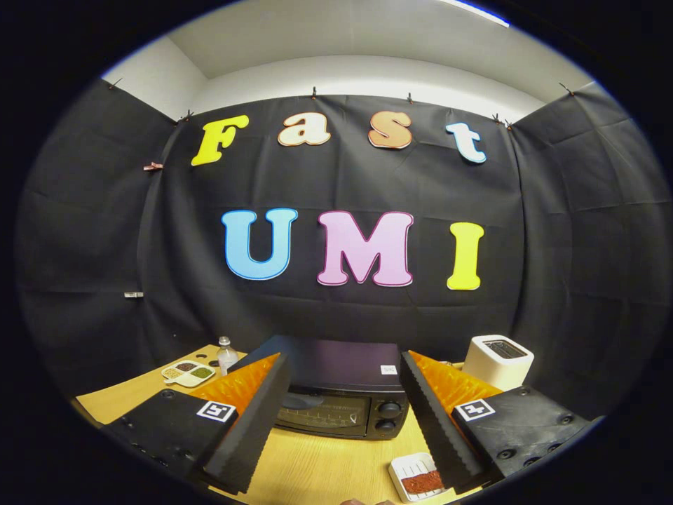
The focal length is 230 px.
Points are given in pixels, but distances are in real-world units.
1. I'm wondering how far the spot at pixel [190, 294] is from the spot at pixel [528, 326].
approximately 61.1 inches
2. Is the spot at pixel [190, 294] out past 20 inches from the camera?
yes
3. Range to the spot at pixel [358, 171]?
approximately 34.7 inches
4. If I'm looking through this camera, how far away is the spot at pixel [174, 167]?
approximately 36.4 inches
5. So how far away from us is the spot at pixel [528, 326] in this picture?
approximately 28.9 inches
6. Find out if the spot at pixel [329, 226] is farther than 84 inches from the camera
no
